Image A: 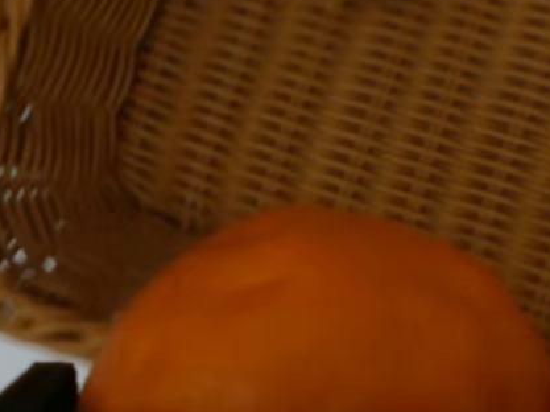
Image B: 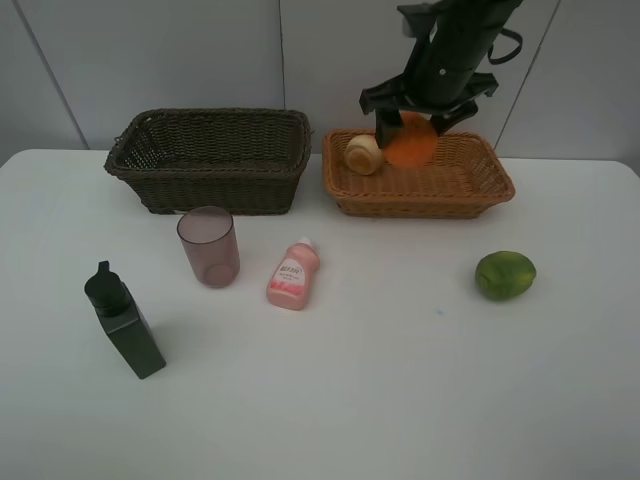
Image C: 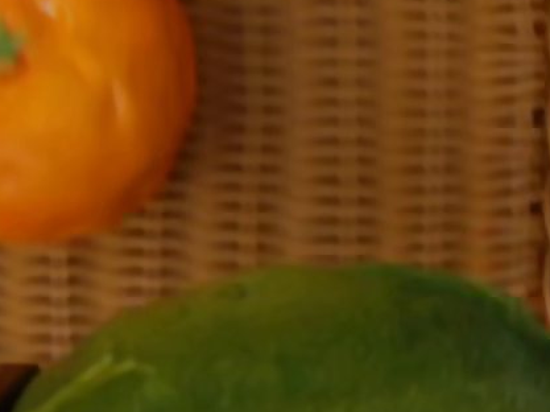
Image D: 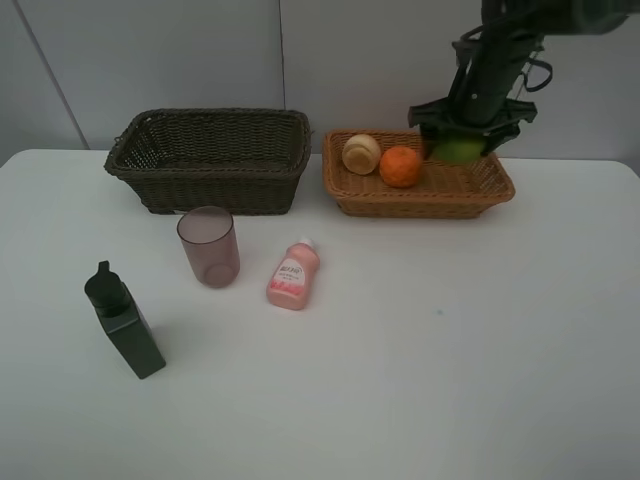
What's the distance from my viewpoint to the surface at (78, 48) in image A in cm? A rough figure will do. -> The depth at the surface at (78, 48) in image A is 23 cm.
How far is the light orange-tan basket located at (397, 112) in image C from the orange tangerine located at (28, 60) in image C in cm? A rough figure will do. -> A straight line from the light orange-tan basket located at (397, 112) in image C to the orange tangerine located at (28, 60) in image C would be 11 cm long.
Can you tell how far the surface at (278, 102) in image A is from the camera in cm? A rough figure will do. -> Relative to the camera, the surface at (278, 102) in image A sits at a depth of 25 cm.
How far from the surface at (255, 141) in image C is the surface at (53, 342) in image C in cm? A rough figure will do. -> From the surface at (53, 342) in image C to the surface at (255, 141) in image C it is 8 cm.
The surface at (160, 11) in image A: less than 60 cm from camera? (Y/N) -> Y
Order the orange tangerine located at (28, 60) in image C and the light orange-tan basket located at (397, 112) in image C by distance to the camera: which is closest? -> When the orange tangerine located at (28, 60) in image C and the light orange-tan basket located at (397, 112) in image C are compared by distance to the camera, the closer is the orange tangerine.
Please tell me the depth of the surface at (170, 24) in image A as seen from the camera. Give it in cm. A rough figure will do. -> From the look of it, the surface at (170, 24) in image A is 26 cm from the camera.
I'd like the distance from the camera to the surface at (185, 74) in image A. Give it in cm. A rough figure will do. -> The surface at (185, 74) in image A sits 25 cm from the camera.
